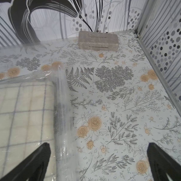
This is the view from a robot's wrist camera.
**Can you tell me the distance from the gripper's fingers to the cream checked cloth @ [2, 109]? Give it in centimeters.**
Approximately 27.9cm.

